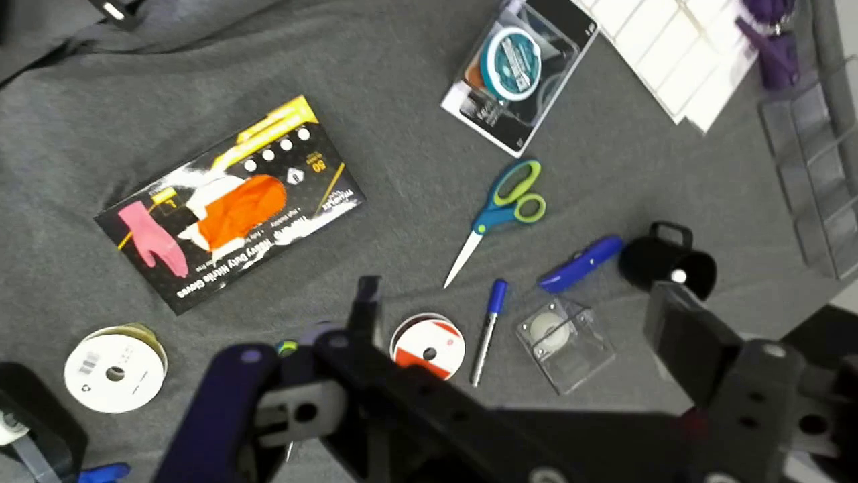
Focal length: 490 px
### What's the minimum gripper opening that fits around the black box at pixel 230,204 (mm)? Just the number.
126

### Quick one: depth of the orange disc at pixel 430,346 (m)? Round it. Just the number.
0.67

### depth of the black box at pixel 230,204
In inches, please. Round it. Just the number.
20

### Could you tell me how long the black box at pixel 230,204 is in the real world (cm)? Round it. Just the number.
24

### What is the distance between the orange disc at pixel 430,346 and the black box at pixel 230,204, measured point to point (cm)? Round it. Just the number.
32

